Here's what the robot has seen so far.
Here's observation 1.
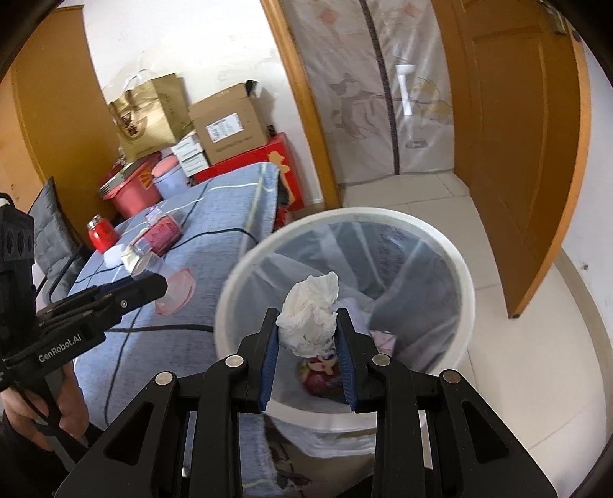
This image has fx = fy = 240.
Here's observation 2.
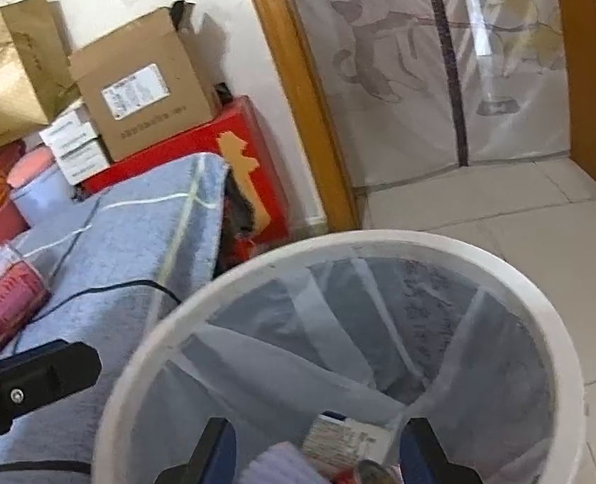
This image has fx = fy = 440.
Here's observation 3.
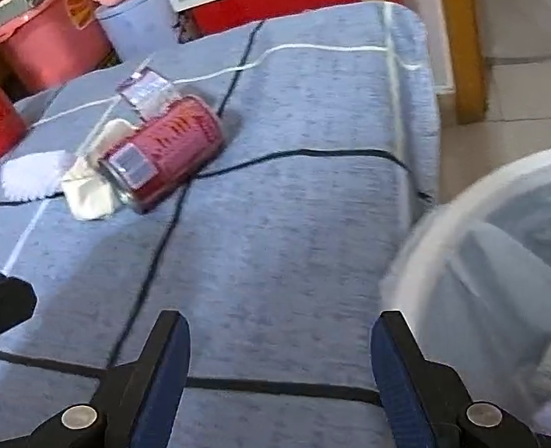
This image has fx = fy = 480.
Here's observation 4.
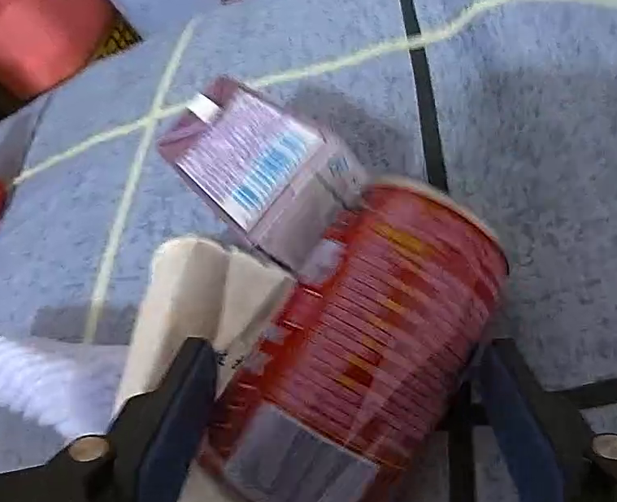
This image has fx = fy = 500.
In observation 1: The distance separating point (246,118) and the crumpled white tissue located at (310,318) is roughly 0.853 meters.
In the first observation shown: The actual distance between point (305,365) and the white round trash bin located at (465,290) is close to 0.187 meters.
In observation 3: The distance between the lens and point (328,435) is 0.184 meters.
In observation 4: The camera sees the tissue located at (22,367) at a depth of 0.162 meters.
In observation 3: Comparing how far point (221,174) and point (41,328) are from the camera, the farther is point (221,174).
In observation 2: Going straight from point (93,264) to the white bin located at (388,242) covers 0.269 meters.
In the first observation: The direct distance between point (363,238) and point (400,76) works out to 1.170 meters.
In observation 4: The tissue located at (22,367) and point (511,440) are 0.164 meters apart.
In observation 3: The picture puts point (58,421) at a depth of 0.074 meters.
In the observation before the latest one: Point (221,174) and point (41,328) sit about 0.166 meters from each other.
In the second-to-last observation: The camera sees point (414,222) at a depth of 0.276 meters.
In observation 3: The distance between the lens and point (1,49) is 0.886 meters.
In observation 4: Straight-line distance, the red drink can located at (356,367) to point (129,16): 0.734 meters.
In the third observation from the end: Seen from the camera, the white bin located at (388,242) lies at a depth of 0.272 meters.
